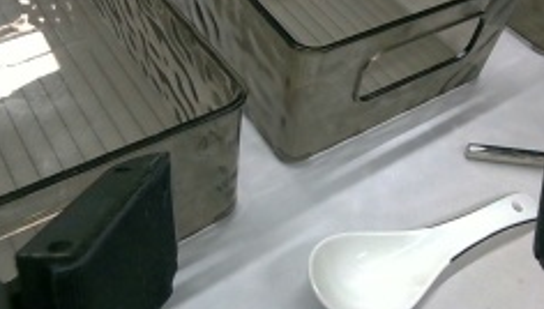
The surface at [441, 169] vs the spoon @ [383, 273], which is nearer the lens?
Measured from the camera, the closer of the surface at [441, 169] and the spoon @ [383, 273] is the spoon @ [383, 273].
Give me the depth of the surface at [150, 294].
The camera sees the surface at [150, 294] at a depth of 0.087 m.
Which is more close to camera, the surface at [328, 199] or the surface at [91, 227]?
Of the surface at [91, 227] and the surface at [328, 199], the one nearer the lens is the surface at [91, 227].
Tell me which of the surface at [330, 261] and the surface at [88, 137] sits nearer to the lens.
The surface at [330, 261] and the surface at [88, 137] differ in depth, and the closer of them is the surface at [330, 261].
